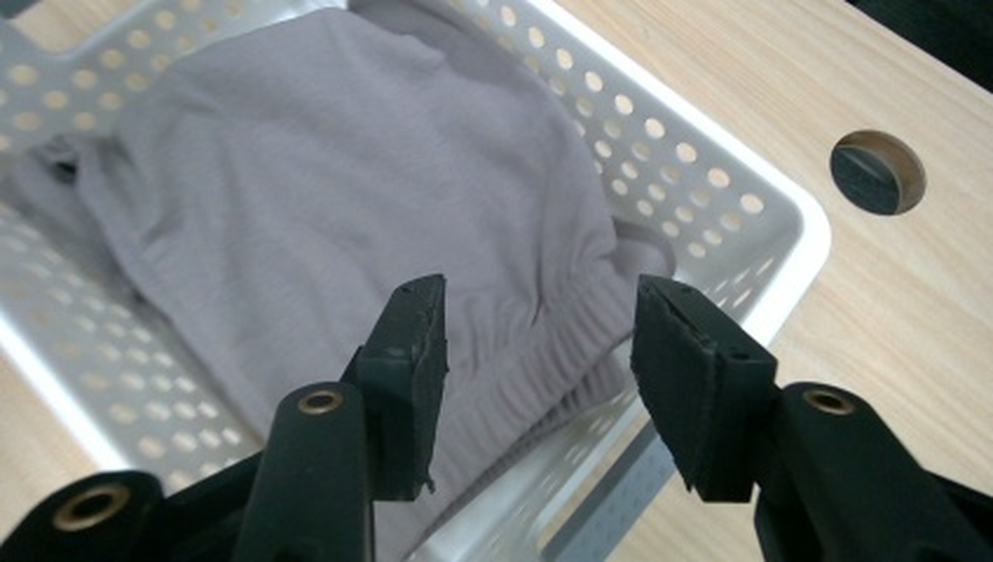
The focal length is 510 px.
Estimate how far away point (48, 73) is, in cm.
22.2
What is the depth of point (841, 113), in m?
0.274
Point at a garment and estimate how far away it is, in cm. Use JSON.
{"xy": [329, 176], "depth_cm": 22.8}
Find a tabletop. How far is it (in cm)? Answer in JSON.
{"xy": [877, 172], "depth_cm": 28.6}
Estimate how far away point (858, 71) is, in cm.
28.2
